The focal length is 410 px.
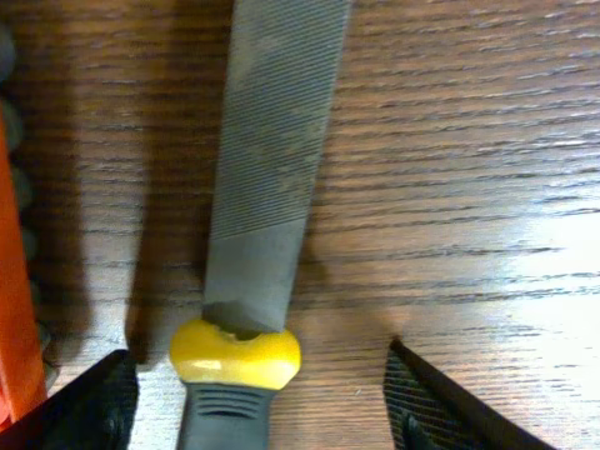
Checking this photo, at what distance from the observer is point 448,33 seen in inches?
2.68

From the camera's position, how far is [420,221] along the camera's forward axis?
8.3cm

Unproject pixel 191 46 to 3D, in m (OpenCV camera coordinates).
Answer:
(-0.019, -0.030, 0.068)

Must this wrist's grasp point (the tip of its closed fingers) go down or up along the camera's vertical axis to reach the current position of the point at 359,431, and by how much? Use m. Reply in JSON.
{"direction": "down", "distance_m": 0.021}

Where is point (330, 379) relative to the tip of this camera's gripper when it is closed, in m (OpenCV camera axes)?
(0.017, 0.004, 0.006)

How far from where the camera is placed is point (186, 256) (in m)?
0.09

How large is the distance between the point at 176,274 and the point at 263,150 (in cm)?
3.6

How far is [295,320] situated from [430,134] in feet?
0.16

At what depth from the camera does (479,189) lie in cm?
8.0

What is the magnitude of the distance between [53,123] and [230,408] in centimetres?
6.5

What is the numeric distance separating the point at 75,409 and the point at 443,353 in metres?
0.08

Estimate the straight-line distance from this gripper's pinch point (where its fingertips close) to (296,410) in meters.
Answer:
0.02

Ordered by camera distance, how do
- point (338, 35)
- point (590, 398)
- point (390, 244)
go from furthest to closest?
point (590, 398) > point (390, 244) > point (338, 35)

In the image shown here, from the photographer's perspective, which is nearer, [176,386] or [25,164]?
[25,164]

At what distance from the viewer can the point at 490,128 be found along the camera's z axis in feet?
0.25

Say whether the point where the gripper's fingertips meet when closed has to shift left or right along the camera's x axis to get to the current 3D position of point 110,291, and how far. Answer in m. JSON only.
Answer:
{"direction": "left", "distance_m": 0.034}

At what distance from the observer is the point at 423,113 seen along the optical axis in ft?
0.24

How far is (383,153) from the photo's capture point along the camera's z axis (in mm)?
77

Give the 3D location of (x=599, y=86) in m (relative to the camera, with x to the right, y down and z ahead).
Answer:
(0.051, -0.023, 0.073)

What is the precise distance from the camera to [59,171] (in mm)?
76

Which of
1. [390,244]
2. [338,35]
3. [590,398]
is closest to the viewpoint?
[338,35]

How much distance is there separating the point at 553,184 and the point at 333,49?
4.9 cm

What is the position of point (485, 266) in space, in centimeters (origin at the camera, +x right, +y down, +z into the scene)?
(3.8, 0.9, 8.8)

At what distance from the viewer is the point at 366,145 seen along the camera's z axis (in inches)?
2.98

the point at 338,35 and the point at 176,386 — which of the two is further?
the point at 176,386

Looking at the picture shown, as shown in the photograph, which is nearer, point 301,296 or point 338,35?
point 338,35
